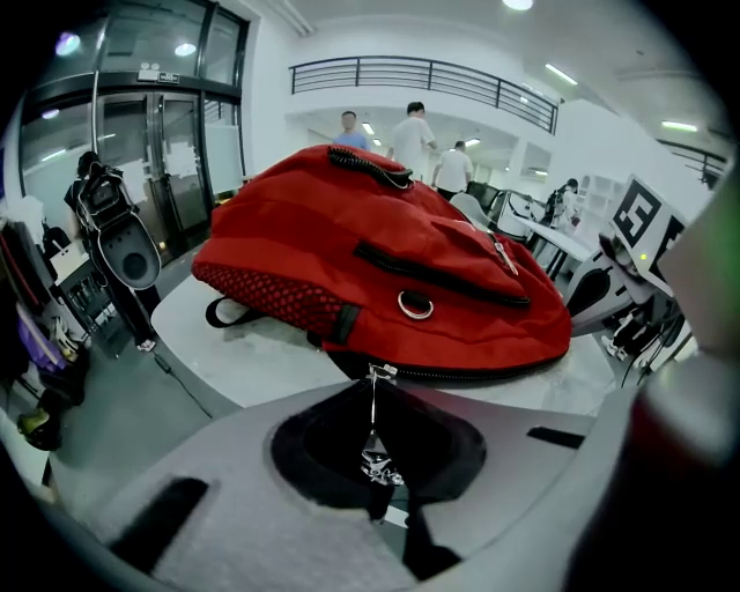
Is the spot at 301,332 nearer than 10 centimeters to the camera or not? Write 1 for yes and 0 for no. 0
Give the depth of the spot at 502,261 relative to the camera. 15.9 centimeters
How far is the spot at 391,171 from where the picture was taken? 14.4 centimeters
